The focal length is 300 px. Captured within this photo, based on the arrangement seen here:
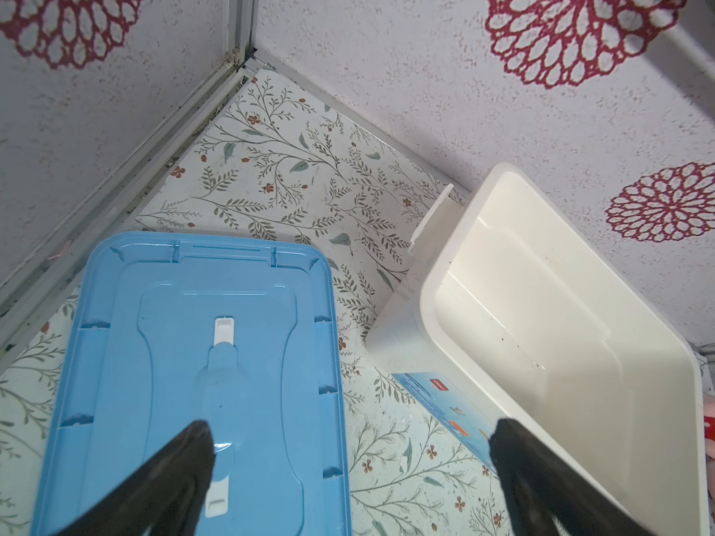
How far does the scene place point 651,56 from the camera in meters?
0.367

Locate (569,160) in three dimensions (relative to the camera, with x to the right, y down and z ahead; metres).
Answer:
(0.353, -0.168, 0.497)

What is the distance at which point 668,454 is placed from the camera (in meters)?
0.310

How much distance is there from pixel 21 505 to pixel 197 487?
28.0 centimetres

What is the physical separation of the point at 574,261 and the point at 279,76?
1.611 feet

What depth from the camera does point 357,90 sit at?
514mm

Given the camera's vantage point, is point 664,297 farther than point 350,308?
Yes

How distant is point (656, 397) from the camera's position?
13.76 inches

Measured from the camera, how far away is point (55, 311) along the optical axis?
0.907 ft

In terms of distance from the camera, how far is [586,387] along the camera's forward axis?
41.7cm

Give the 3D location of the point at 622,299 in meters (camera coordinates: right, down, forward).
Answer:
(0.314, 0.035, 0.357)

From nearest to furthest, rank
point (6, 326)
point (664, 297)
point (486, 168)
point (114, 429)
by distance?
point (114, 429) < point (6, 326) < point (486, 168) < point (664, 297)

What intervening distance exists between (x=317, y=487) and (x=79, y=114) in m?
0.424

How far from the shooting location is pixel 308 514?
0.293 meters

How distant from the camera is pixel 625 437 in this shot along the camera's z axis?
1.143 ft

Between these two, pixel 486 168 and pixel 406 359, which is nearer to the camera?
pixel 406 359

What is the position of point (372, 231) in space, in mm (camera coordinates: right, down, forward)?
(21, -51, 448)

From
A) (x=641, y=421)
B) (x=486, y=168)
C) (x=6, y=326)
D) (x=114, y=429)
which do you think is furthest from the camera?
(x=486, y=168)

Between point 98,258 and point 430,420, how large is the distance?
1.322 feet

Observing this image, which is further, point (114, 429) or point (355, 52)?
point (355, 52)

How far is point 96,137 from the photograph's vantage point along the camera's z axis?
33.1 cm

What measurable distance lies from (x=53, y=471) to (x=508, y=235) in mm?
491

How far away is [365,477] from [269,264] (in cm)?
25.0
